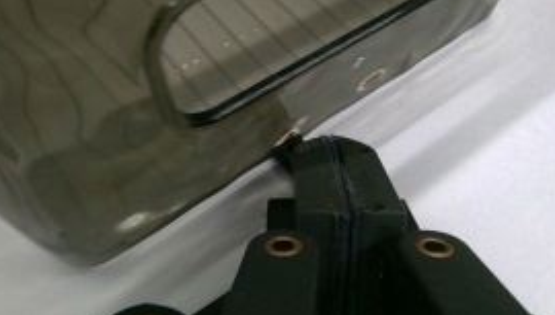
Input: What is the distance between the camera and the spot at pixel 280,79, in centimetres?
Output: 9.4 cm
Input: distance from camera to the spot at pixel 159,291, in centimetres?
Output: 10.6 cm
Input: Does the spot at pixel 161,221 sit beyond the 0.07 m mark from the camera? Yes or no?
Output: Yes
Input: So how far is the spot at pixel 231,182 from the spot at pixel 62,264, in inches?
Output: 1.8 in
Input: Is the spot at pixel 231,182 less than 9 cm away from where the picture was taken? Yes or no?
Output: No
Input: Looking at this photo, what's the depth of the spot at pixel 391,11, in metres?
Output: 0.102 m
